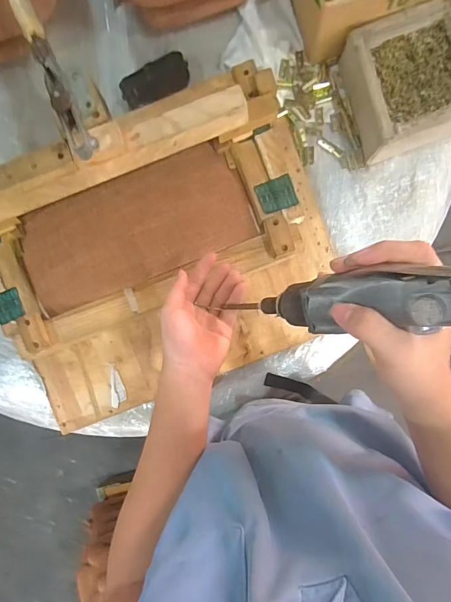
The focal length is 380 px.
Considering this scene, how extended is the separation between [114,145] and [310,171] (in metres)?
0.318

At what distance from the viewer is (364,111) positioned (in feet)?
2.108

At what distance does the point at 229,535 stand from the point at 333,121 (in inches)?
25.66

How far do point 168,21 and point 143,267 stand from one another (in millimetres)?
377

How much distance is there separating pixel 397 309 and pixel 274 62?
1.853 ft

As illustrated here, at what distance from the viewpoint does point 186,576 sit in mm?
214

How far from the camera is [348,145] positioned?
2.249 feet

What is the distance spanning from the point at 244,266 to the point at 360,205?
0.227 m

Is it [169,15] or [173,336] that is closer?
[173,336]

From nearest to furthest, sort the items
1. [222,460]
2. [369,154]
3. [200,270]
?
[222,460], [200,270], [369,154]

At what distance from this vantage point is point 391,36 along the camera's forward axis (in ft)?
2.115

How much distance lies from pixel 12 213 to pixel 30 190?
0.048 meters

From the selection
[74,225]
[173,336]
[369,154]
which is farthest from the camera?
[369,154]

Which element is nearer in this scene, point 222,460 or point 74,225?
point 222,460

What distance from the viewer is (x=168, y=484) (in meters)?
0.374

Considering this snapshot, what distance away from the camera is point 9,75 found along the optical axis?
71.7 cm

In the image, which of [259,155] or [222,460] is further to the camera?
[259,155]

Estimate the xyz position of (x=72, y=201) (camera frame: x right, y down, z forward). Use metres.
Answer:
(-0.229, -0.140, 0.607)

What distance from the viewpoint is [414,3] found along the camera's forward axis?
62.3cm

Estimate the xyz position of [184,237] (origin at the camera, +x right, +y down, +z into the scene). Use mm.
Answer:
(-62, -88, 608)

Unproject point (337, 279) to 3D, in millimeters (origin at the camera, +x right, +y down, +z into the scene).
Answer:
(93, -14, 329)

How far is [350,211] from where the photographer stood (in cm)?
67.4

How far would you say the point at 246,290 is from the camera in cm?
65.2
